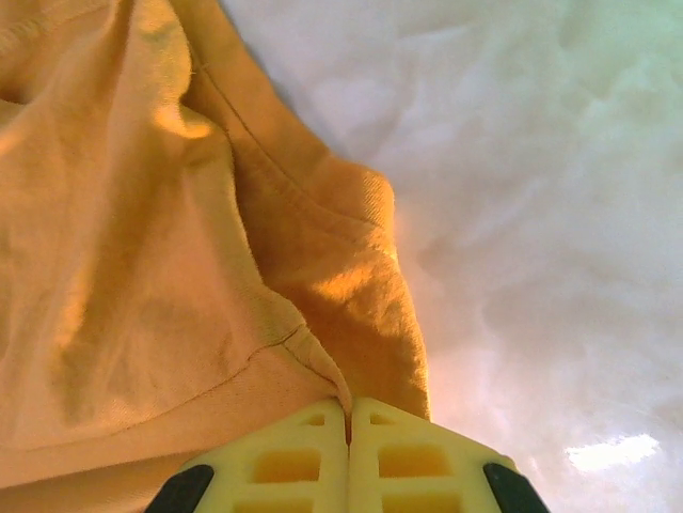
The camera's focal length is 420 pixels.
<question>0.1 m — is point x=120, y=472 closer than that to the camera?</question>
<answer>No.</answer>
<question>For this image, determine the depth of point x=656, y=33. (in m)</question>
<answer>0.112 m.</answer>
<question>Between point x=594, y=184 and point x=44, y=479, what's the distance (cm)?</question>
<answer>20.6 cm.</answer>
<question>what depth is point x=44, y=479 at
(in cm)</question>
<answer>14.8 cm.</answer>
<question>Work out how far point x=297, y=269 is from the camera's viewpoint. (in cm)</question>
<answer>13.4 cm.</answer>
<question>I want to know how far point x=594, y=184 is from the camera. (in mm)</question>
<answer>118 mm.</answer>
